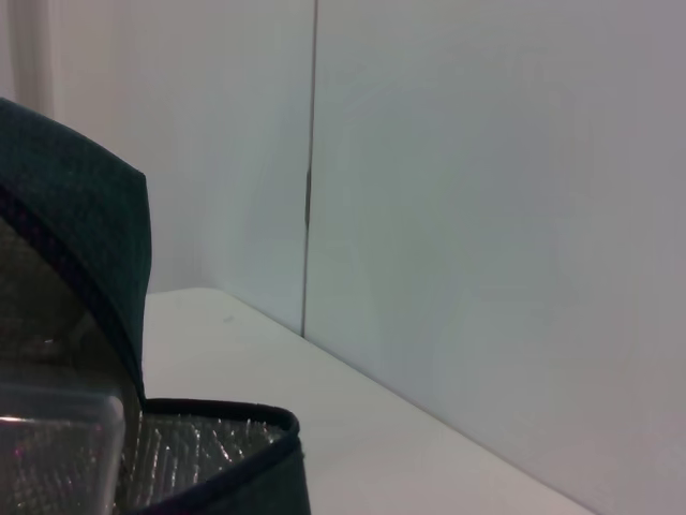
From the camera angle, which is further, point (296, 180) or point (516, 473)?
point (296, 180)

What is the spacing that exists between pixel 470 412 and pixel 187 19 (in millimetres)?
474

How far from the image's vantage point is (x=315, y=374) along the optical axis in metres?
0.53

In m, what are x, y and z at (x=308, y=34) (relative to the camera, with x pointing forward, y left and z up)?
(0.505, 0.033, 0.174)

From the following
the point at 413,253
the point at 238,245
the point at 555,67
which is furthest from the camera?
the point at 238,245

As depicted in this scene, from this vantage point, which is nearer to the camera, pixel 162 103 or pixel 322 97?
pixel 322 97

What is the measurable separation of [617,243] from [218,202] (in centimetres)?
43.4

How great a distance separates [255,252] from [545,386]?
327 mm

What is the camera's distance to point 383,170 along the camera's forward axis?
45.0 centimetres

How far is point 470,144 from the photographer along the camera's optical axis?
0.39 m

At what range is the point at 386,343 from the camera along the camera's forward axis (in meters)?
0.49

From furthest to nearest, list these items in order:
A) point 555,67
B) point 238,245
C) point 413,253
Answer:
point 238,245, point 413,253, point 555,67

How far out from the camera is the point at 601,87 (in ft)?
1.04

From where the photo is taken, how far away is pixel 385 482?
0.40 metres

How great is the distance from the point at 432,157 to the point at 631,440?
7.78 inches

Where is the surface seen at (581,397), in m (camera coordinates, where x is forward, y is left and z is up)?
(0.357, -0.126, -0.075)

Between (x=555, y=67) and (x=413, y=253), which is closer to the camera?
(x=555, y=67)

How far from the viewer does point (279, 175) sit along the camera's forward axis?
0.56 m

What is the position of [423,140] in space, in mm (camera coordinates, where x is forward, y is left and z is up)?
(415, -47, 76)

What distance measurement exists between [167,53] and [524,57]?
0.47m

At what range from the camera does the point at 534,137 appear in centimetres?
35.0

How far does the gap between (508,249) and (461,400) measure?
116 millimetres

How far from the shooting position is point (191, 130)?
2.245 ft
